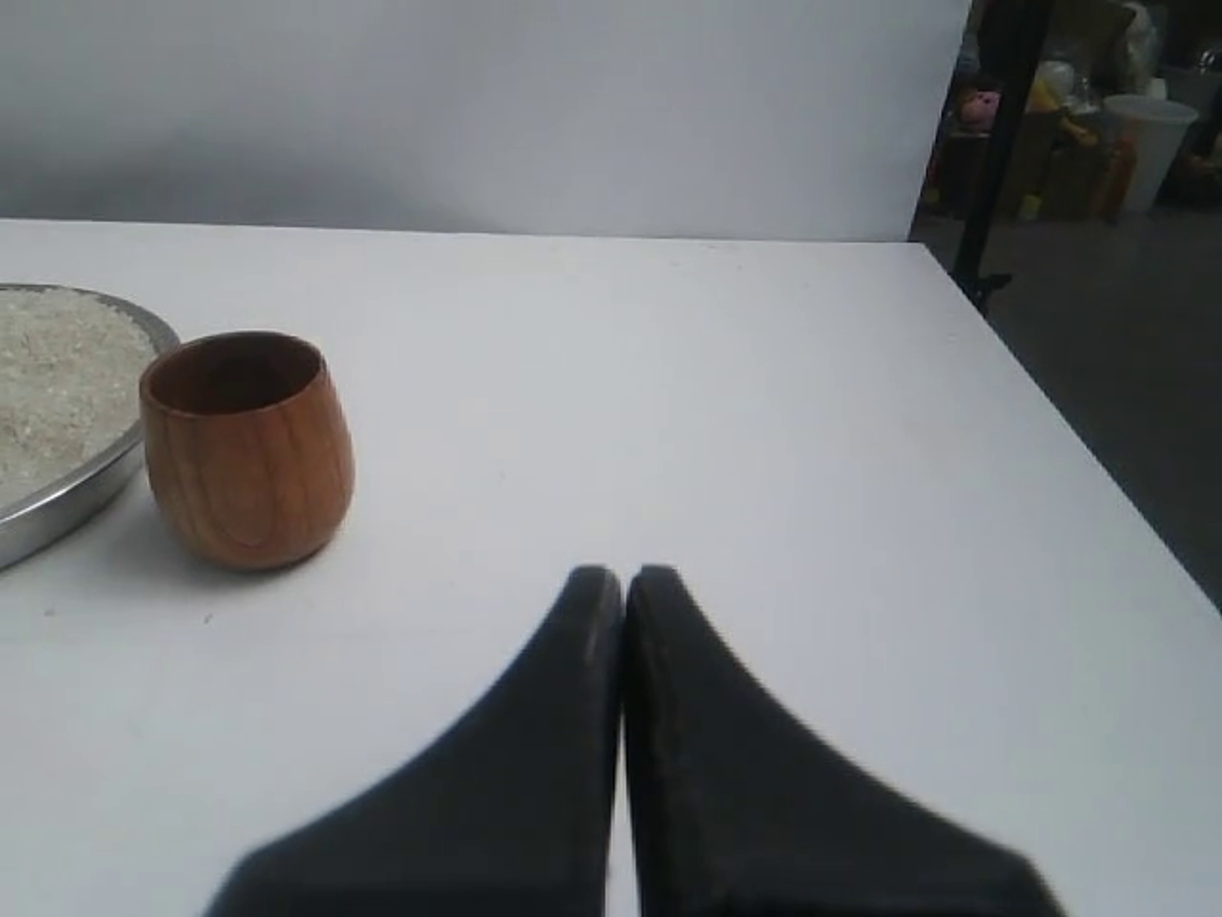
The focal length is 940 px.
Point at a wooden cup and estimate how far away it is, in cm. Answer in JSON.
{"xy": [249, 447], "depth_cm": 33.7}
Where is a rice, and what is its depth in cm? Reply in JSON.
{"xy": [73, 354], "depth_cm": 46.7}
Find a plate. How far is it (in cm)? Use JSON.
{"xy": [65, 505], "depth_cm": 37.0}
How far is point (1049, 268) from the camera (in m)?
2.82
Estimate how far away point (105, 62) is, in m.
0.66
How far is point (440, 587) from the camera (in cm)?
37.8
